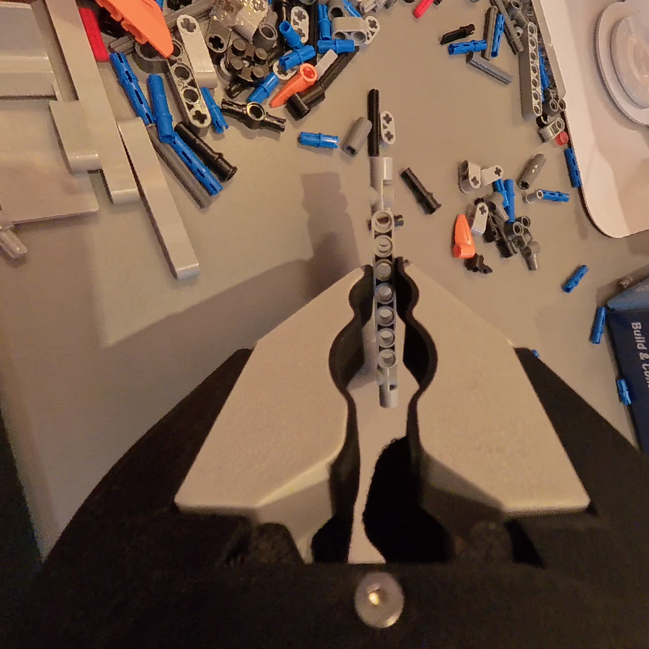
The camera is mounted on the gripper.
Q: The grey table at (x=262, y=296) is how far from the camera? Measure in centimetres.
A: 16.7
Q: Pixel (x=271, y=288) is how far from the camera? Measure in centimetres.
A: 16.8
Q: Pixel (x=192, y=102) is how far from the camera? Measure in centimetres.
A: 15.4
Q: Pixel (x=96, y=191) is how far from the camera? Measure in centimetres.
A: 14.8
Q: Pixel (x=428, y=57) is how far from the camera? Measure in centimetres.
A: 20.2
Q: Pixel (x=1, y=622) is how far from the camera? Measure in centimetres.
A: 12.4
